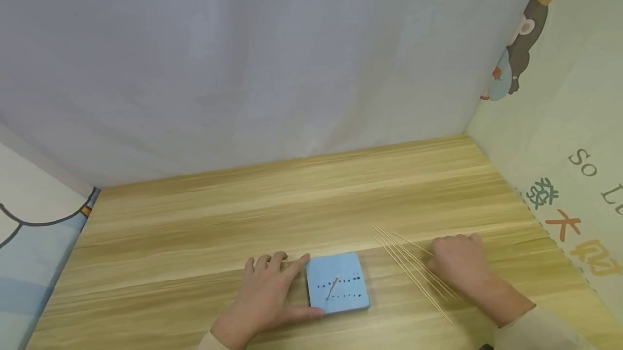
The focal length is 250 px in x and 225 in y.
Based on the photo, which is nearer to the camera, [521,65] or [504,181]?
[521,65]

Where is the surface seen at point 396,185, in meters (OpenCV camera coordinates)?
(0.189, 0.025, 0.583)

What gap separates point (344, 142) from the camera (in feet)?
2.123

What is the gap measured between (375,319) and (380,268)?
9.4cm

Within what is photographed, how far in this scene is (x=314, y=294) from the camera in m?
0.420

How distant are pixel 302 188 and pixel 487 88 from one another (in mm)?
509

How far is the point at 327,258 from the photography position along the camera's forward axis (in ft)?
1.513

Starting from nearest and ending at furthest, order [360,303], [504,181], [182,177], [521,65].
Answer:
[360,303], [521,65], [504,181], [182,177]

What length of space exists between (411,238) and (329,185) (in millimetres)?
223

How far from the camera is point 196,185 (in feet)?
2.100

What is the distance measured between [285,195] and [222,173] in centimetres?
18.8

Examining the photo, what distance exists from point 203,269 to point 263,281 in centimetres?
19.4

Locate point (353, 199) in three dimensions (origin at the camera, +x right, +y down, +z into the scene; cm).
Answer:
(8.6, 6.0, 57.3)

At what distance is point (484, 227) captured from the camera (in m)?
0.504

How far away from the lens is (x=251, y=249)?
0.531m

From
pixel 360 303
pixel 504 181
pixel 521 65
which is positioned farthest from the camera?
pixel 504 181

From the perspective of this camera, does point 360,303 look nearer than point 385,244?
Yes

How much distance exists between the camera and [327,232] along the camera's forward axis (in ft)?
1.765

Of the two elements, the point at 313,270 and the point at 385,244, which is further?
the point at 385,244

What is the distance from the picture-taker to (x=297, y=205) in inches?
22.94

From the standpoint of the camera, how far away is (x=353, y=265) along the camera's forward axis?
0.447m

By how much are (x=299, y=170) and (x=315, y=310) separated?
1.188 ft

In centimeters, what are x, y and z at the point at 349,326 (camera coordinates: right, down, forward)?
(5.8, 28.5, 42.2)
